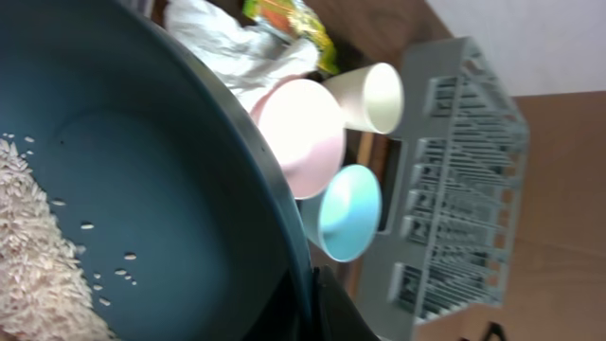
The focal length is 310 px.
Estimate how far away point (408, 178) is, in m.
0.47
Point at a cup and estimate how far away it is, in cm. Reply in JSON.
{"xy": [350, 88], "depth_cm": 32.7}
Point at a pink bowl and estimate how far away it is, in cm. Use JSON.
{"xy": [297, 116], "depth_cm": 35.1}
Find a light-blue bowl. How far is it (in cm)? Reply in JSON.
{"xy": [342, 212], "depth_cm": 43.4}
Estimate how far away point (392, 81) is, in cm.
35.0
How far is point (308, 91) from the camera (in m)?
0.32
